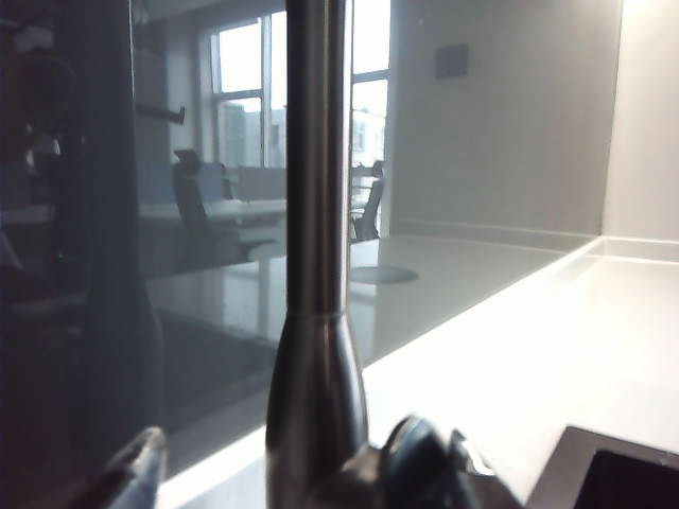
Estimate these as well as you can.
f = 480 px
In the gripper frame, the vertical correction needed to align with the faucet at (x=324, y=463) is 0.072 m down.
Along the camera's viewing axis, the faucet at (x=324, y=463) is 0.176 m out.
